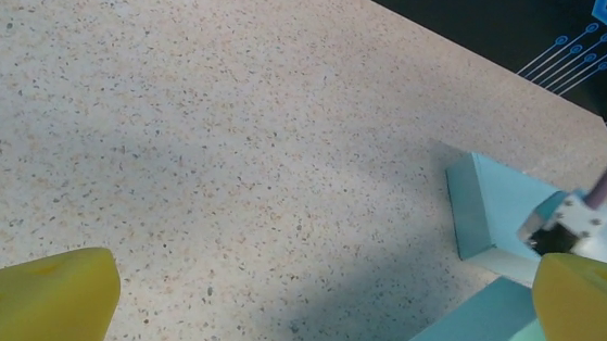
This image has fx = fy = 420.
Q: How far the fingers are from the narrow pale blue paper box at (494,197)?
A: About 36.8 cm.
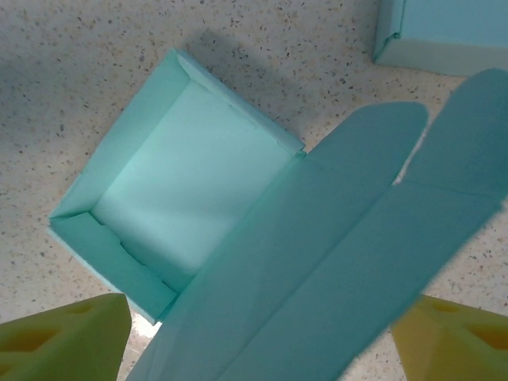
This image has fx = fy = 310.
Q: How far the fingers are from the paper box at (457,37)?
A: About 19.2 cm.
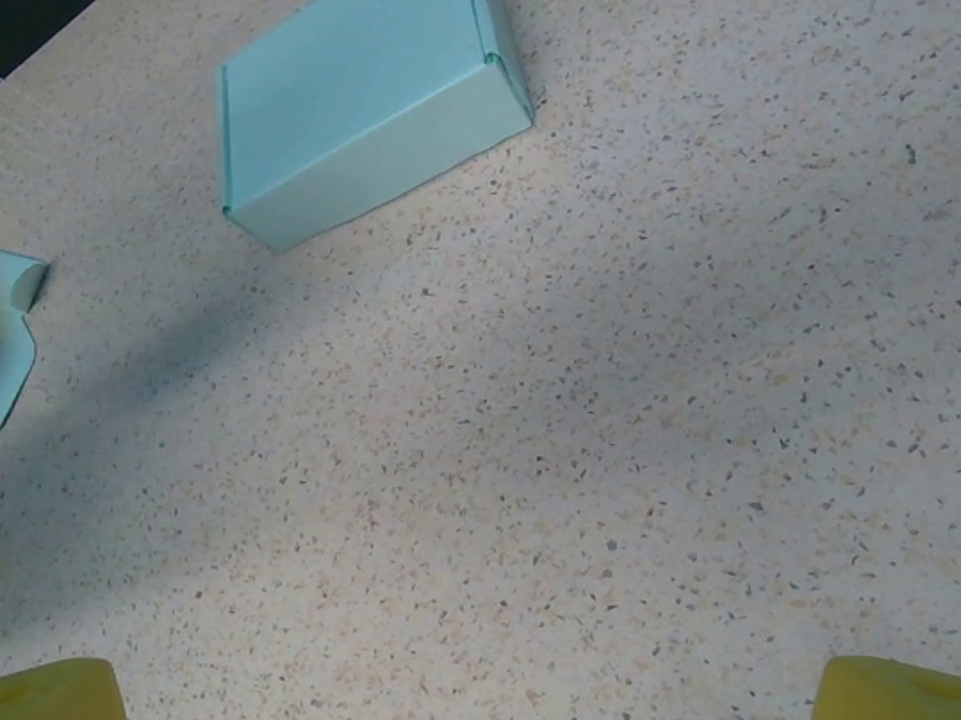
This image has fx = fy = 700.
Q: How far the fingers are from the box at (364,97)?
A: About 29.2 cm.
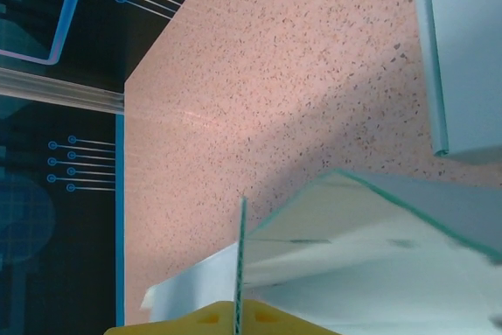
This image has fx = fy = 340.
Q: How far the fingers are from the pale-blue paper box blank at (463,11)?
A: About 17.8 cm.
